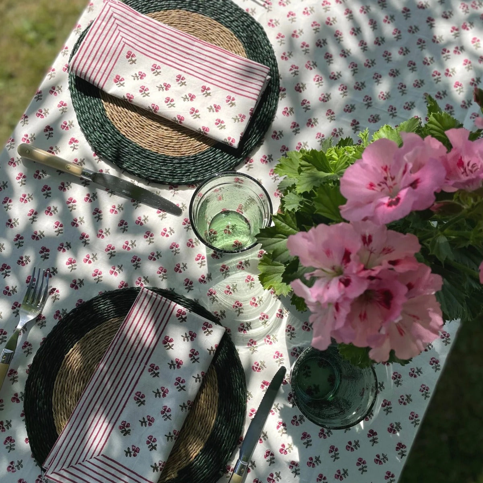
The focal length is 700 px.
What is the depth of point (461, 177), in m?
0.594
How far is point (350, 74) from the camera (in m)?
0.932
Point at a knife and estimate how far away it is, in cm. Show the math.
Position in the image: (99, 178)
Opposite edges: (18, 147), (182, 210)
Apparent size = √((182 - 18)² + (210 - 147)²) = 176 px
Actual size ≈ 22.3 cm
Depth = focal length · actual size / apparent size = 700 · 22.3 / 176 = 88.7 cm
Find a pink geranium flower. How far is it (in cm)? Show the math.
Position in the image: (358, 280)
Opposite edges: (292, 286), (437, 276)
Apparent size = √((437 - 292)² + (286 - 276)²) = 145 px
Actual size ≈ 11.9 cm
Depth = focal length · actual size / apparent size = 700 · 11.9 / 145 = 57.4 cm
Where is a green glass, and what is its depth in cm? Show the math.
Position in the image: (331, 388)
Opposite edges: (294, 364), (369, 411)
Apparent size = √((369 - 294)² + (411 - 364)²) = 89 px
Actual size ≈ 10.7 cm
Depth = focal length · actual size / apparent size = 700 · 10.7 / 89 = 84.2 cm
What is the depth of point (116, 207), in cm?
89.9
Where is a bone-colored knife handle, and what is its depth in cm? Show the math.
Position in the image: (48, 159)
Opposite edges: (17, 147), (81, 172)
Apparent size = √((81 - 17)² + (172 - 147)²) = 69 px
Actual size ≈ 8.7 cm
Depth = focal length · actual size / apparent size = 700 · 8.7 / 69 = 88.3 cm
